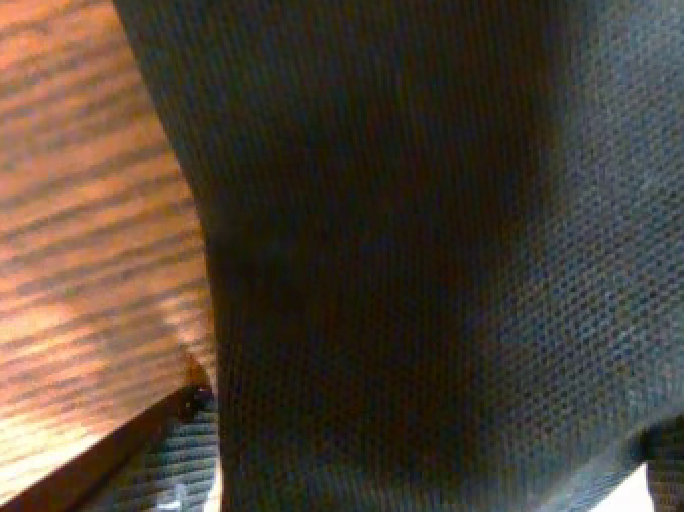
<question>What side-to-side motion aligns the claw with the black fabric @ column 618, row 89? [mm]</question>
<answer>20 right</answer>
